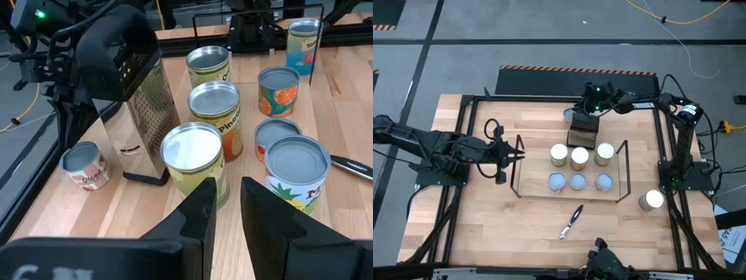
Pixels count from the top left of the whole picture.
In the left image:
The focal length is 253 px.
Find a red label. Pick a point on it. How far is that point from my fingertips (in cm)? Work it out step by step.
Where the fingertips would meet: pixel (226, 186), depth ≈ 11.0 cm
Red label: pixel (81, 165), depth ≈ 40.5 cm
Ahead = object depth − fingertip depth = 40.5 − 11.0 = 29.5 cm
Right of the fingertips ≈ -20.8 cm
Down from the fingertips ≈ 1.8 cm
Distance = √(ahead² + right² + down²) = √(29.5² + (-20.8)² + 1.8²) = 36.1 cm
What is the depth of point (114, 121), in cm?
32.9
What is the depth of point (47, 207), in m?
0.420
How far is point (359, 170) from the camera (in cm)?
36.4
